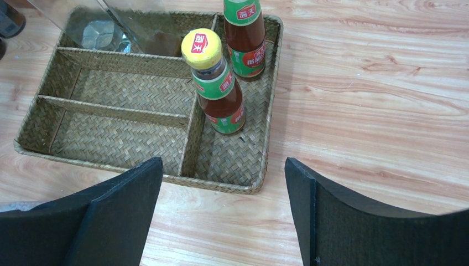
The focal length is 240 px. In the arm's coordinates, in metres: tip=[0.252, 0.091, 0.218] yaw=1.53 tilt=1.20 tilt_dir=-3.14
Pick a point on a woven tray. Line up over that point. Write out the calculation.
Woven tray: pixel (114, 114)
Spot straight below the gripper: (240, 187)
Gap right in the image ≈ -0.200 m
Gap up in the image ≈ 0.114 m
Image right, in the arm's axes = (cos(yaw), sin(yaw)) = (cos(1.53), sin(1.53)) = (0.041, 0.999)
Image up, in the arm's axes = (-sin(yaw), cos(yaw)) = (-0.999, 0.041)
Move = gap right × image right + gap up × image up = -0.200 × (0.041, 0.999) + 0.114 × (-0.999, 0.041) = (-0.122, -0.195) m
Goal = tip + move = (0.252, 0.091) + (-0.122, -0.195) = (0.130, -0.104) m
Distance to move = √((-0.122)² + (-0.195)²) = 0.230 m
Already lined up (within 0.02 m)? 0.230 ≥ 0.02, so no
